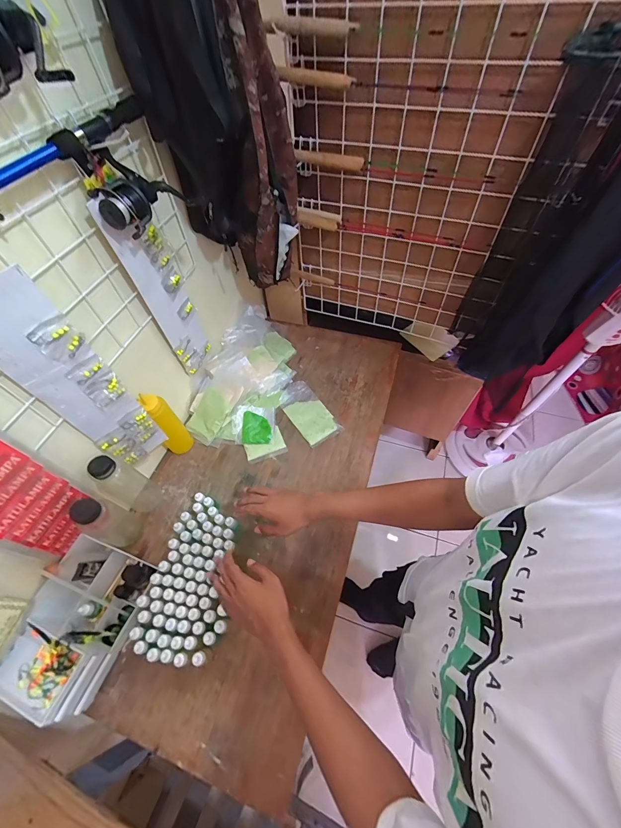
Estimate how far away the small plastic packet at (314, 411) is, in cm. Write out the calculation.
Endpoints: (288, 387), (328, 438)
Real size ≈ 16.7 cm
Size in the image = sqrt((328 - 288)^2 + (438 - 387)^2) = 65 px
Focal length ≈ 320 px
Depth = focal length * real size / size in the image = 320 * 16.7 / 65 = 82.2 cm
